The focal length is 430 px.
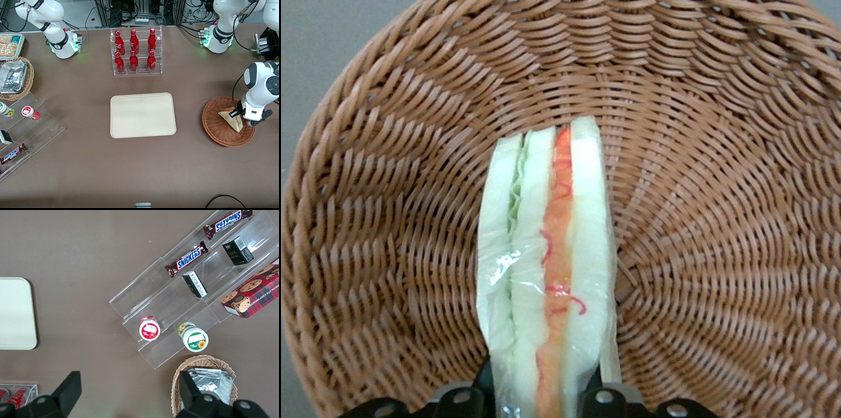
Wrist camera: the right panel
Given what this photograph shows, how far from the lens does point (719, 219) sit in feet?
0.716

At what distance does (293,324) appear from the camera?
0.200 metres

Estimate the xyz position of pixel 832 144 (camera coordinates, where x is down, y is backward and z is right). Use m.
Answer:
(-0.029, -0.186, 0.121)

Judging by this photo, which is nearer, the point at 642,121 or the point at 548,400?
the point at 548,400

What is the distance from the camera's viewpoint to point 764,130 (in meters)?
0.210

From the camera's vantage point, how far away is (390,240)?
23.1 cm

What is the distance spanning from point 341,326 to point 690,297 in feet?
0.590

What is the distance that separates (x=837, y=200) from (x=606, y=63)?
0.129m

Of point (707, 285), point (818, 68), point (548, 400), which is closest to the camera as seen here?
point (548, 400)

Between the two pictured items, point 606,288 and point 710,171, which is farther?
point 710,171

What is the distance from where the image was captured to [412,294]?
237 millimetres

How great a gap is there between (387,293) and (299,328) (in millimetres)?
44

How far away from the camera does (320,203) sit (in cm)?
19.5

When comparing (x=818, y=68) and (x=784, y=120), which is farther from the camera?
(x=784, y=120)

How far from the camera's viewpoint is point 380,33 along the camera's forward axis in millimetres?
178

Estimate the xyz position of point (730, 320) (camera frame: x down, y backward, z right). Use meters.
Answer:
(0.060, -0.225, 0.092)

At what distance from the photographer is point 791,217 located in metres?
0.219

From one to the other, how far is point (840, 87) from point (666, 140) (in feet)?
0.254

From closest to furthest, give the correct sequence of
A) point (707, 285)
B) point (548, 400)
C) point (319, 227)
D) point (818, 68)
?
point (548, 400)
point (818, 68)
point (319, 227)
point (707, 285)

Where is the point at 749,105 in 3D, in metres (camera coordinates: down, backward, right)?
(-0.050, -0.205, 0.092)

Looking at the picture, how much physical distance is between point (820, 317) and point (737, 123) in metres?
0.109

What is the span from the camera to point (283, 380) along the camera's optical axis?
0.858 feet

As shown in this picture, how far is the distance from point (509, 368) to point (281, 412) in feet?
0.717
